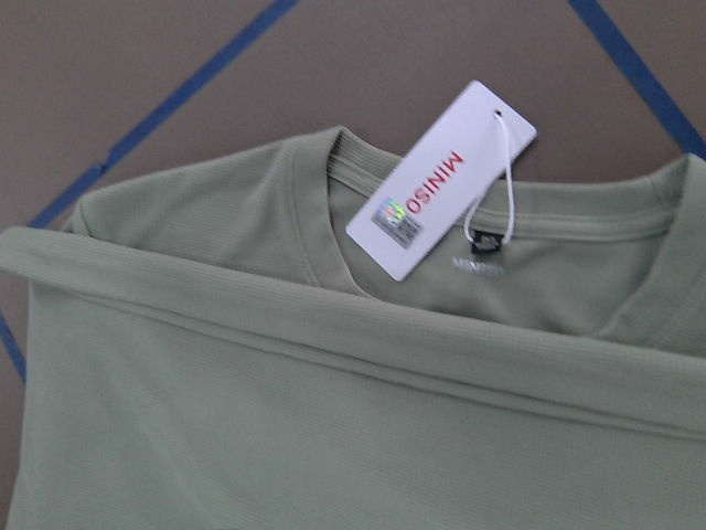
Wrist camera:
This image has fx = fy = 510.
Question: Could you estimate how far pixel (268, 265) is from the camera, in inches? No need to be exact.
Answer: 11in

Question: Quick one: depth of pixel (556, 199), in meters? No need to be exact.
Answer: 0.24m

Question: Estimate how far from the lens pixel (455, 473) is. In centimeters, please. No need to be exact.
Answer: 26cm

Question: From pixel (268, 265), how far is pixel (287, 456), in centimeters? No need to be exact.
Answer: 11cm

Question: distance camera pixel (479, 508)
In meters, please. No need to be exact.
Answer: 0.25m

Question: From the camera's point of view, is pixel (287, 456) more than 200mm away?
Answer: yes

